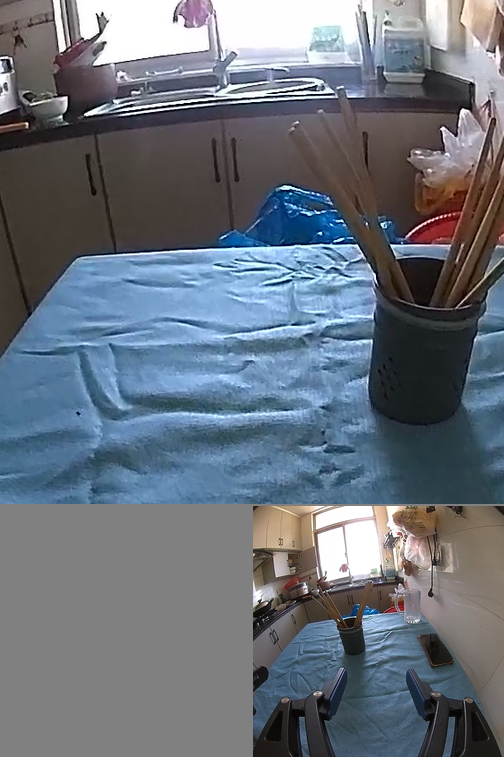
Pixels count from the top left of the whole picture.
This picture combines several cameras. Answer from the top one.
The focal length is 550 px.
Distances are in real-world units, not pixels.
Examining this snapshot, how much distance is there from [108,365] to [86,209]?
1241mm

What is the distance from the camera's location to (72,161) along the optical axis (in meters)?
1.578

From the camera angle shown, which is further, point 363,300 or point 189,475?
point 363,300

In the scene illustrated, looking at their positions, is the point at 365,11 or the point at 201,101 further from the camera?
the point at 365,11

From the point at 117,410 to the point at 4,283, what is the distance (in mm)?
1395

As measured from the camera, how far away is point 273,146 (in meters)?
1.550

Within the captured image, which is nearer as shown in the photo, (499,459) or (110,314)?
(499,459)

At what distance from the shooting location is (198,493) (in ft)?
1.089

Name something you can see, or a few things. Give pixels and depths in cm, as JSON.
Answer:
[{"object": "dark perforated utensil holder", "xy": [418, 351], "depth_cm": 35.7}]

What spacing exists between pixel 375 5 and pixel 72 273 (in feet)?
5.265

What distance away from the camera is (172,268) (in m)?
0.664

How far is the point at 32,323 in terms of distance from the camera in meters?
0.560

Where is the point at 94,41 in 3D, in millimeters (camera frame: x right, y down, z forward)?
(-536, -749, 1772)

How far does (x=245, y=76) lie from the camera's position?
1926 mm

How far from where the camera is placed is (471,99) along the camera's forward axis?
145.6 cm

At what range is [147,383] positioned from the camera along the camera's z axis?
0.448 metres

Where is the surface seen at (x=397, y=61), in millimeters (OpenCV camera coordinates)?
(507, -689, 1834)

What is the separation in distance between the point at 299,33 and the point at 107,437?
1.918m
